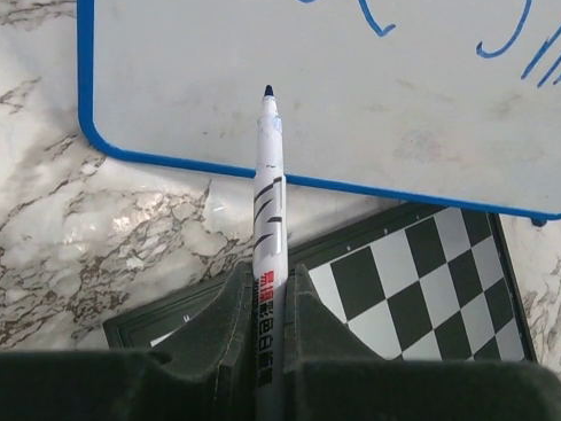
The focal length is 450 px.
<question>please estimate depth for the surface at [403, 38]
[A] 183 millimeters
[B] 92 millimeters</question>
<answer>[A] 183 millimeters</answer>
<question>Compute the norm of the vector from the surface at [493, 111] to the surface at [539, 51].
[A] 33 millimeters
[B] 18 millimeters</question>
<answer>[A] 33 millimeters</answer>
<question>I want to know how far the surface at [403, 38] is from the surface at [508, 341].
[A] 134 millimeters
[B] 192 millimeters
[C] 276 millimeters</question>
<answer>[C] 276 millimeters</answer>
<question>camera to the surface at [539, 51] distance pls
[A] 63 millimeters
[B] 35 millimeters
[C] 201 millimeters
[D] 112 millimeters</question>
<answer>[C] 201 millimeters</answer>
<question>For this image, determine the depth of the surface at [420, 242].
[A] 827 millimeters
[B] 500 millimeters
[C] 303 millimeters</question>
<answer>[C] 303 millimeters</answer>
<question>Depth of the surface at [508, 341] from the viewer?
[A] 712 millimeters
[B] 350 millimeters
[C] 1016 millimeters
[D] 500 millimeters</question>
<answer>[B] 350 millimeters</answer>
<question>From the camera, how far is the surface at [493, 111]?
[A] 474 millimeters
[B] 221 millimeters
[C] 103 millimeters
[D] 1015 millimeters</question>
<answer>[B] 221 millimeters</answer>
